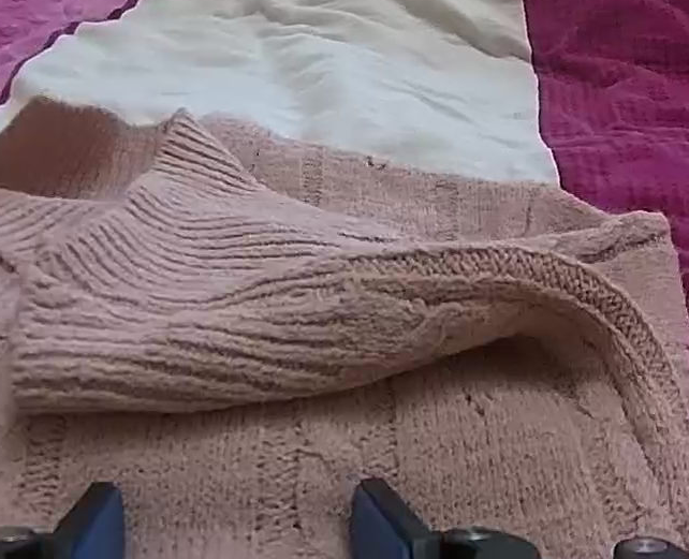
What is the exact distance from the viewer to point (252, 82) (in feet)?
1.329

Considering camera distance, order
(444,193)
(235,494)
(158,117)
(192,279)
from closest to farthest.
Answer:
(235,494)
(192,279)
(444,193)
(158,117)

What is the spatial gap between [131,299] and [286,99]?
0.729 ft

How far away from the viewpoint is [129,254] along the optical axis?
0.200m

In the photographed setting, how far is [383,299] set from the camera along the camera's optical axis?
174 mm

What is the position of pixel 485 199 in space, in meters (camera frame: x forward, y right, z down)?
(0.279, 0.050, -0.028)

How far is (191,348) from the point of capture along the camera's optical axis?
168 mm

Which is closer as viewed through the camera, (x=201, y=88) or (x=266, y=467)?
(x=266, y=467)

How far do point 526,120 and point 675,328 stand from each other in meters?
0.189

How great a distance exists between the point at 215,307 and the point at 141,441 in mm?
35

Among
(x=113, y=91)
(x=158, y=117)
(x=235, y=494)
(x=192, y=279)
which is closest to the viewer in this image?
(x=235, y=494)

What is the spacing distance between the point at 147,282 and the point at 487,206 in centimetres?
13.2

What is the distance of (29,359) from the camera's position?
0.522 ft

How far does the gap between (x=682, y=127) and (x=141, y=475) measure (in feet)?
1.086

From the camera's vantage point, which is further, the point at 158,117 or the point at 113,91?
the point at 113,91

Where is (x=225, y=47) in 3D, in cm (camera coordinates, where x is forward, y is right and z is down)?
(43.8, -6.5, -13.2)

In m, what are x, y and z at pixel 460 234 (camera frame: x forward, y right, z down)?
(0.264, 0.039, -0.015)

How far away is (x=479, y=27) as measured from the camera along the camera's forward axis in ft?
1.543

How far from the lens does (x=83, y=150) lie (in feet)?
0.845

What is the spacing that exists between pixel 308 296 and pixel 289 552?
56mm

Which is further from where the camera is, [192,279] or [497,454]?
[192,279]

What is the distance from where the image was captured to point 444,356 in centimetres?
18.4

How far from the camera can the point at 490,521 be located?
15.3 centimetres
